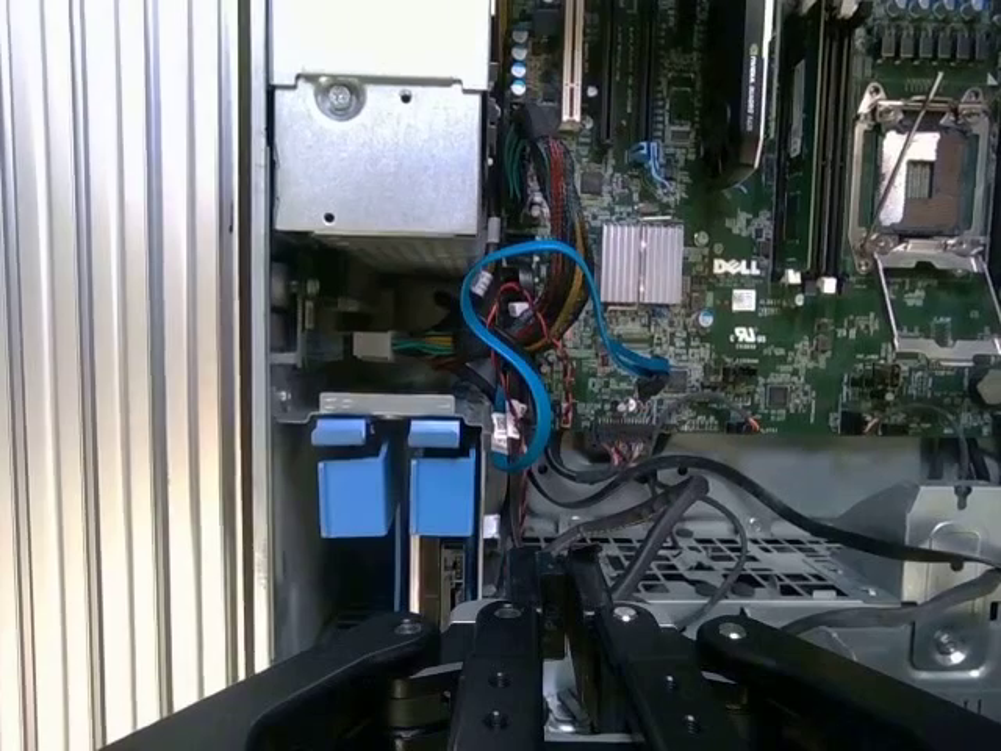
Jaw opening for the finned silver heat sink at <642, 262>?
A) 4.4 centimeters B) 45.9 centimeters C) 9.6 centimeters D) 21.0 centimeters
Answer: A)
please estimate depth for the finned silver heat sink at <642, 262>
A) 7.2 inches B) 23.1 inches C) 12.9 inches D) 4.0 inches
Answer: C)
